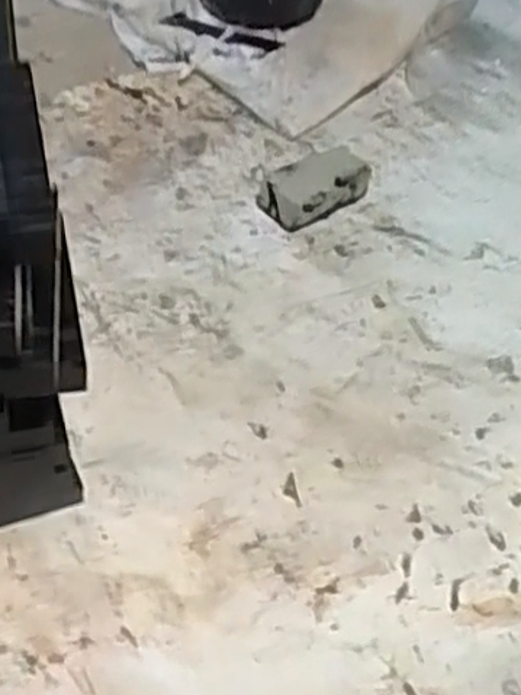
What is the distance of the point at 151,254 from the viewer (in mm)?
577

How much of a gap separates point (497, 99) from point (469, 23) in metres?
0.096

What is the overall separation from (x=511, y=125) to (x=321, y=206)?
193 millimetres

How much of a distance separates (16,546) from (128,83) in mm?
385

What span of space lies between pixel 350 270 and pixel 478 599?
0.231 meters

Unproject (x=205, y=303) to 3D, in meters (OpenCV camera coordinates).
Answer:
(-0.034, -0.026, 0.554)

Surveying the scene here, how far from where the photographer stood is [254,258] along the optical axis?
58.7 centimetres

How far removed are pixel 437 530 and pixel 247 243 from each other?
22.5 cm

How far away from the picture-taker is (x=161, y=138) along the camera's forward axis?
64.9 cm

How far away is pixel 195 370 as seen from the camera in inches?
20.52

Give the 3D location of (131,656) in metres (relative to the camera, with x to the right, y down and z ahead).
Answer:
(-0.060, 0.144, 0.407)

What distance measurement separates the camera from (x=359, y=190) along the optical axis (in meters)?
0.626

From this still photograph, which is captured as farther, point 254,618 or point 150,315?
point 150,315

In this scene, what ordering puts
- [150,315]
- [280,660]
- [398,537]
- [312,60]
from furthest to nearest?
[312,60]
[150,315]
[398,537]
[280,660]

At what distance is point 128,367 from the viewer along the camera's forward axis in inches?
20.43

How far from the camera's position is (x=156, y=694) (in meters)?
0.397

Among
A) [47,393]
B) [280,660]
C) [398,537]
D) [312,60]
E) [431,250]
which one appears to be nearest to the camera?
[47,393]

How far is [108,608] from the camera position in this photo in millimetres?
420

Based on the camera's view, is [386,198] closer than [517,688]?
No

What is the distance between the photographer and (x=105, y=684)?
39.5cm

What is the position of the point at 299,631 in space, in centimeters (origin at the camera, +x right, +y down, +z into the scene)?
(1.9, 13.7, 42.9)

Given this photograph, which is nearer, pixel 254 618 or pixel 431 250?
pixel 254 618

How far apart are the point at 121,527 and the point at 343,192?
0.921 ft
